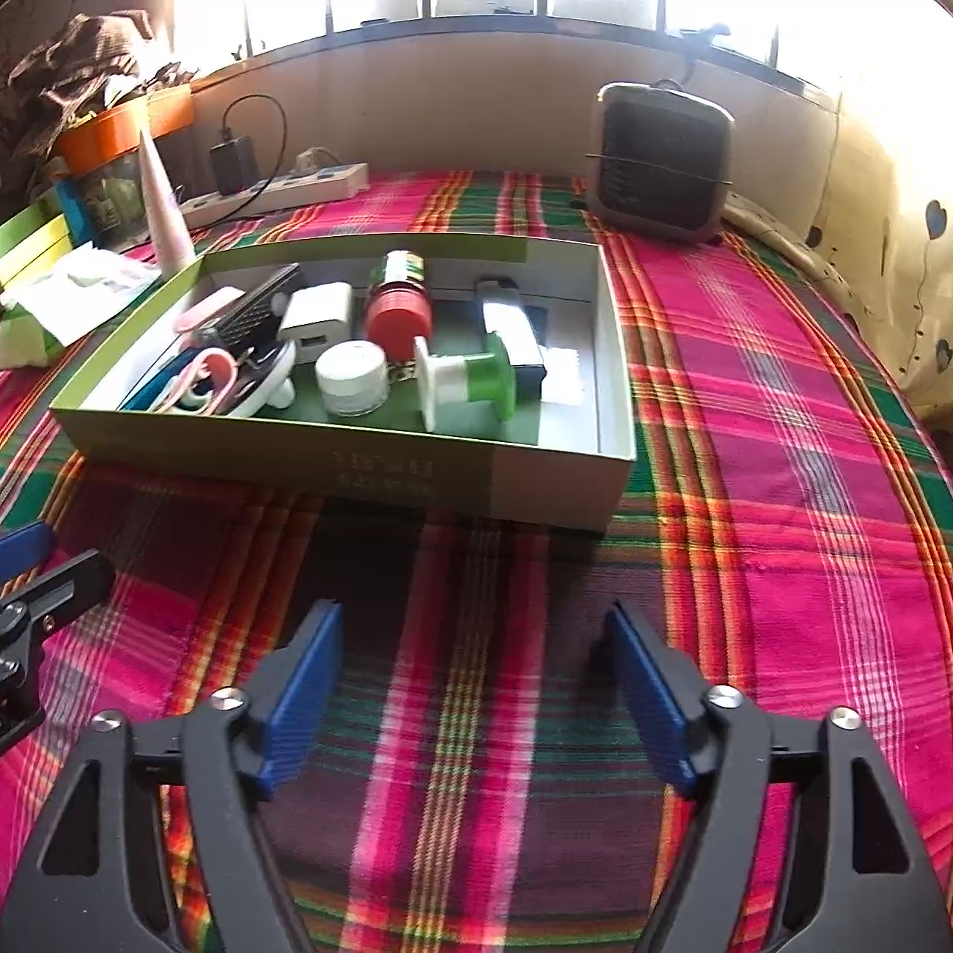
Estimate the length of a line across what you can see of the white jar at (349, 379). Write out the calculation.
True span ~ 2.7 cm
Edge pixels: (317, 386), (387, 372)
Span in pixels = sqrt((387 - 317)**2 + (386 - 372)**2) = 71 px
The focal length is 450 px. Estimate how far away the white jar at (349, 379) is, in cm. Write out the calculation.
Depth = focal length * true span / span in pixels = 450 * 2.7 / 71 = 17.1 cm
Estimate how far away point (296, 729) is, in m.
0.074
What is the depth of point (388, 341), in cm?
17.8
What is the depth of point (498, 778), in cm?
9.7
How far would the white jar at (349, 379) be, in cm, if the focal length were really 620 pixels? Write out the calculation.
Depth = focal length * true span / span in pixels = 620 * 2.7 / 71 = 23.6 cm
